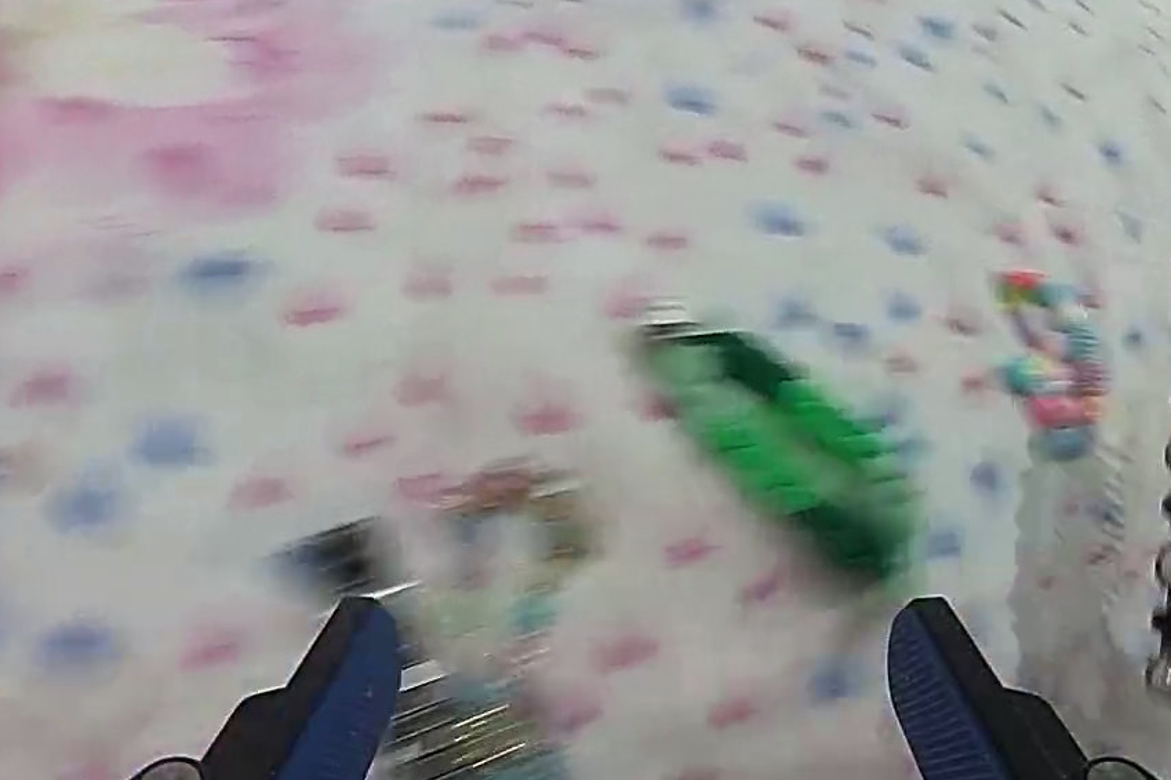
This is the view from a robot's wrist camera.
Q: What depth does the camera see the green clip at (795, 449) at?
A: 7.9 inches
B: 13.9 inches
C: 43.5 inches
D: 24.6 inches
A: A
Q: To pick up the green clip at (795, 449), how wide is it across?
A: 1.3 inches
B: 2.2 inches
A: A
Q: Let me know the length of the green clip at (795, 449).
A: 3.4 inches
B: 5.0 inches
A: A
